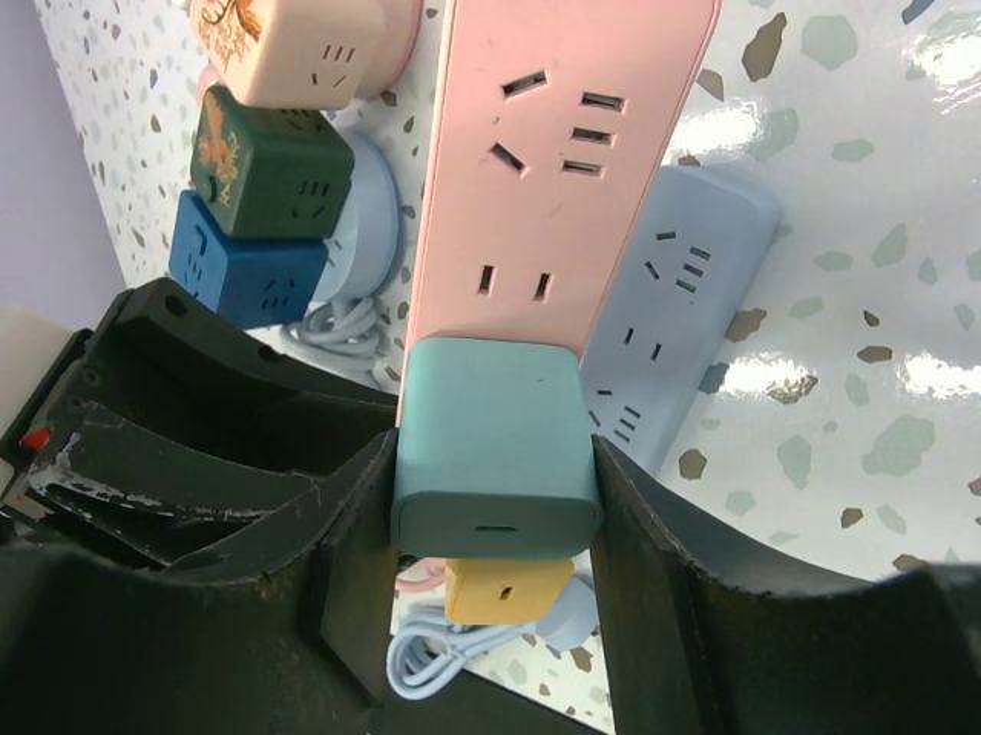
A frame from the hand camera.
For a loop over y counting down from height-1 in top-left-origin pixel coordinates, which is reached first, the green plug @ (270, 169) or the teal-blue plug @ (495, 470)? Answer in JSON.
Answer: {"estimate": "the teal-blue plug"}
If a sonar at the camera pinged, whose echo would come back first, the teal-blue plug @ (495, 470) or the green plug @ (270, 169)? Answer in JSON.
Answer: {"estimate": "the teal-blue plug"}
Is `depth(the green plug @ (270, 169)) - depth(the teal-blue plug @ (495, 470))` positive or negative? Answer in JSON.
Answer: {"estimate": "positive"}
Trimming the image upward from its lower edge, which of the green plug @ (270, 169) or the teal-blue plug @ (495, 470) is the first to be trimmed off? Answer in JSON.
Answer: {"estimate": "the teal-blue plug"}
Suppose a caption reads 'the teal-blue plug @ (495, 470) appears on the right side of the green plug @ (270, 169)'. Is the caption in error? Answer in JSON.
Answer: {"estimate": "no"}
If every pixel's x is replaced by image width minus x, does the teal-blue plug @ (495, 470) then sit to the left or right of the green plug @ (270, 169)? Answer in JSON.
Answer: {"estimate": "left"}
